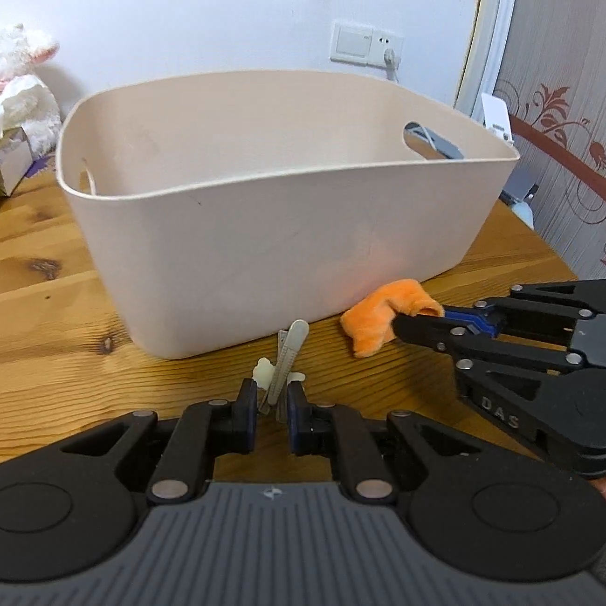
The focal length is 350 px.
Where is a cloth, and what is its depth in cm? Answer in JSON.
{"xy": [384, 317], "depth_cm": 19.4}
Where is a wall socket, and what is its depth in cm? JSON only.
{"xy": [365, 44], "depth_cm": 54.1}
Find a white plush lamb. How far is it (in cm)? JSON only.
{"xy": [16, 79], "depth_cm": 29.7}
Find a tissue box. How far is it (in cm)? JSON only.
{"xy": [4, 163], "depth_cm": 29.5}
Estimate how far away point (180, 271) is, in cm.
13.5
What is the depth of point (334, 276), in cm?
18.1
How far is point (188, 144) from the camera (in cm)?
27.9
